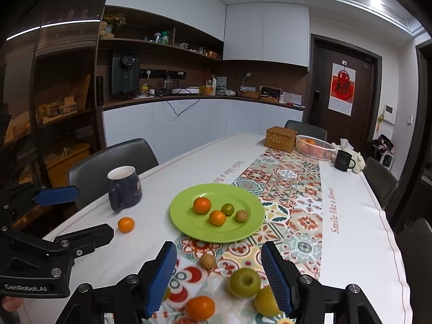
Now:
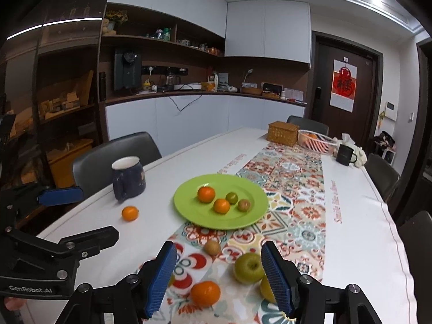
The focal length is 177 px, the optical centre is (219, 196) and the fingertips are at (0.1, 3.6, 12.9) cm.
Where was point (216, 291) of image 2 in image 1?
[211, 306]
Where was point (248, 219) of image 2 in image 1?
[244, 231]
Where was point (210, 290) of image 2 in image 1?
[205, 306]
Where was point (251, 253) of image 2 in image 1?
[246, 267]
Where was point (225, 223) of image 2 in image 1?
[221, 236]
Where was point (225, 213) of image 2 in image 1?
[220, 225]
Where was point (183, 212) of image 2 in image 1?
[179, 224]
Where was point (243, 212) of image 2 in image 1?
[241, 222]
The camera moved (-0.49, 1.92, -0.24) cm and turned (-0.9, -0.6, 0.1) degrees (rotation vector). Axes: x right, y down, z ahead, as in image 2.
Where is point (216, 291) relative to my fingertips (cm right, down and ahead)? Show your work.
In image 1: (211, 306)
Lens distortion: too large to triangulate
Depth by eye ≈ 20.6 cm
Right of the camera ≈ -0.3 cm
Down from the camera ≈ 12.2 cm
From the fingertips = (right, down, depth) − fingertips = (-0.3, 12.2, 20.6) − (0.1, 3.6, 12.9) = (-0.4, 8.6, 7.7) cm
Is that point where the fingertips would close? no
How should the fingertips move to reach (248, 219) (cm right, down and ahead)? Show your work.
In image 1: (244, 231)
Lens distortion: small
Corrected for the turn = (244, 231) rotated by (0.9, 0.6, -0.1) degrees = (246, 228)
Parallax in y = 228 − 219 = 9 px, too small to triangulate
Depth by eye ≈ 35.1 cm
Right of the camera ≈ 5.9 cm
Down from the camera ≈ 4.5 cm
From the fingertips = (right, down, depth) − fingertips = (5.9, 4.5, 35.1) − (0.1, 3.6, 12.9) = (5.8, 0.9, 22.2) cm
Is that point where the fingertips would close? no
